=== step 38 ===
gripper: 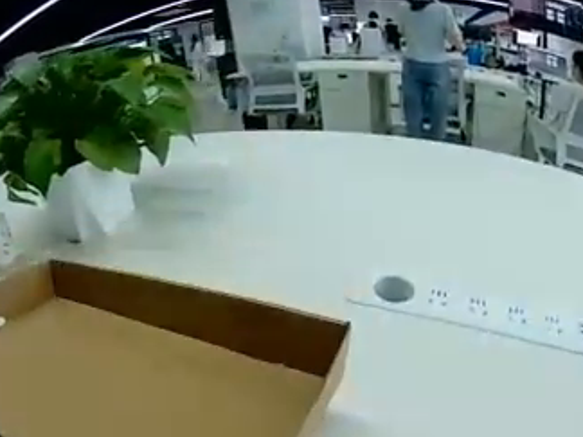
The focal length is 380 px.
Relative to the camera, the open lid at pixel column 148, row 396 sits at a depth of 0.19 m.
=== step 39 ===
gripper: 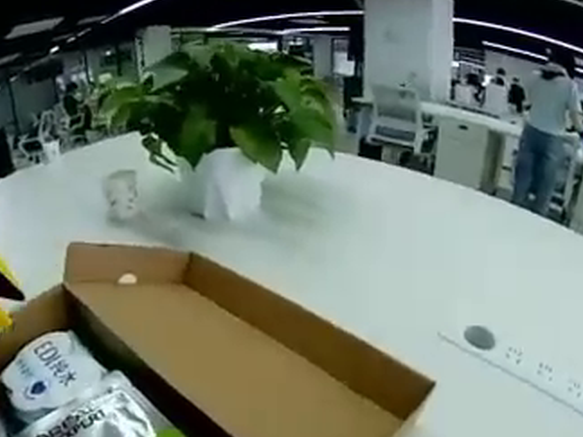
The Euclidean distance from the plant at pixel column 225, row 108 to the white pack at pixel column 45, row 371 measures 0.43 m.
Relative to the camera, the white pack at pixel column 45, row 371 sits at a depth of 0.23 m.
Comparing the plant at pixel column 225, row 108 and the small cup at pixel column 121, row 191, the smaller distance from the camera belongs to the plant.
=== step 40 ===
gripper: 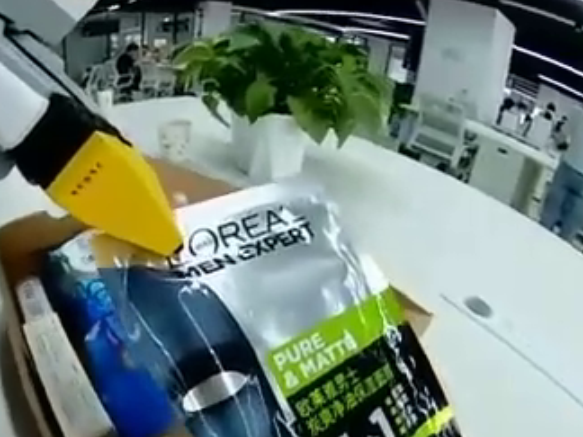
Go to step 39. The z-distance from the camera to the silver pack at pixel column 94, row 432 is 0.18 m.
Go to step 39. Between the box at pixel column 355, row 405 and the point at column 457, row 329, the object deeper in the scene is the point at column 457, row 329.
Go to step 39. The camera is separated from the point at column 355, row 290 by 0.45 m.
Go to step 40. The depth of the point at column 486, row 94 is 4.46 m.
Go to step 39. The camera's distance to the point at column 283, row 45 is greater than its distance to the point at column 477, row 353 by 5.77 m.
